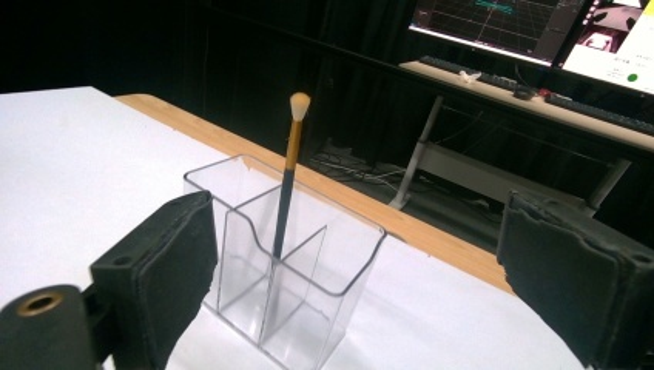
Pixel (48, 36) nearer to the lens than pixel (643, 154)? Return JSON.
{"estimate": false}
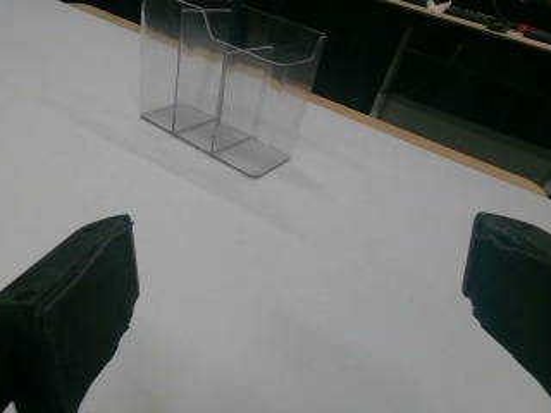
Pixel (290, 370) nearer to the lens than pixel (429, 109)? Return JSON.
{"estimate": true}
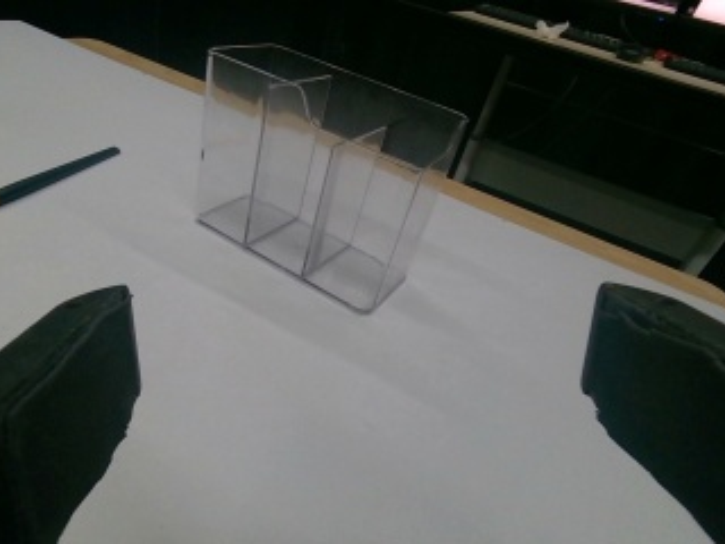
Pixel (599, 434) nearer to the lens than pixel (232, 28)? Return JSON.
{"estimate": true}
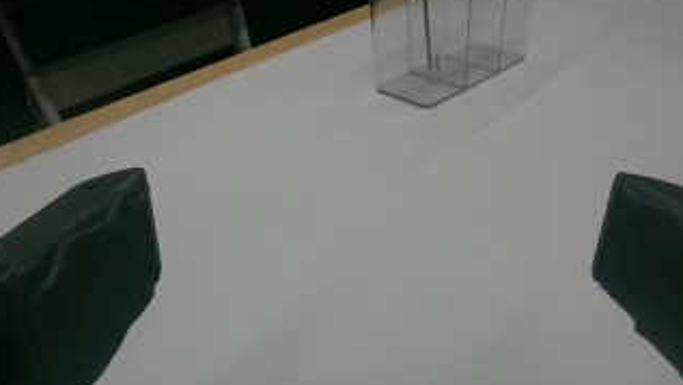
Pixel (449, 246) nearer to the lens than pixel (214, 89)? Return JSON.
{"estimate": true}
